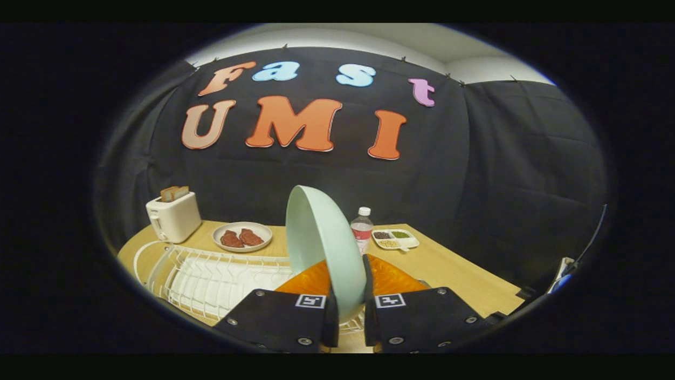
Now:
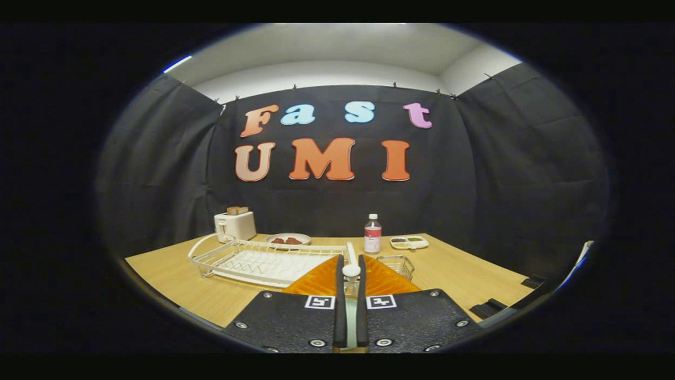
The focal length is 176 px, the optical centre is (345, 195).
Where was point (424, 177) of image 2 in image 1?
[415, 159]
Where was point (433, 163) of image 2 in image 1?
[427, 145]
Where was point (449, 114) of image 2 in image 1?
[454, 99]
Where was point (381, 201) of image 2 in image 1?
[361, 182]
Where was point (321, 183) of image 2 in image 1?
[287, 154]
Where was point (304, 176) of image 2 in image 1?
[266, 143]
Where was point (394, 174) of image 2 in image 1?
[383, 151]
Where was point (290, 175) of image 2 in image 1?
[248, 141]
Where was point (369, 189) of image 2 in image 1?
[349, 166]
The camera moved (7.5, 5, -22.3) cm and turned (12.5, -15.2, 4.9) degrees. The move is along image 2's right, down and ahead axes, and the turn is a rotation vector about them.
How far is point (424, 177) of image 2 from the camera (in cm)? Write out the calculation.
Match in image 1: (415, 159)
Lens distortion: too large to triangulate
Depth ≈ 91.2 cm
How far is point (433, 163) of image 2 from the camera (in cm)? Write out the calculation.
Match in image 1: (427, 145)
Lens distortion: too large to triangulate
Depth ≈ 91.2 cm
